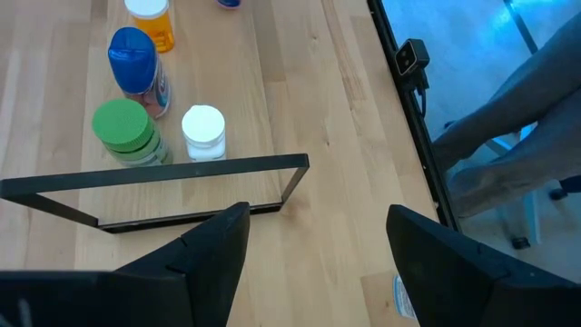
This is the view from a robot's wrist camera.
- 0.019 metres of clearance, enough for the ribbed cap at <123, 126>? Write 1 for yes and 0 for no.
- 0
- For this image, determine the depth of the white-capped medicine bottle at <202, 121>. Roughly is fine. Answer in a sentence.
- The camera sees the white-capped medicine bottle at <202, 121> at a depth of 0.28 metres.
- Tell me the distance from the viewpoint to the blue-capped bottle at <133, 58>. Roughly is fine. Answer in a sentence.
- The distance between the camera and the blue-capped bottle at <133, 58> comes out to 0.28 metres.
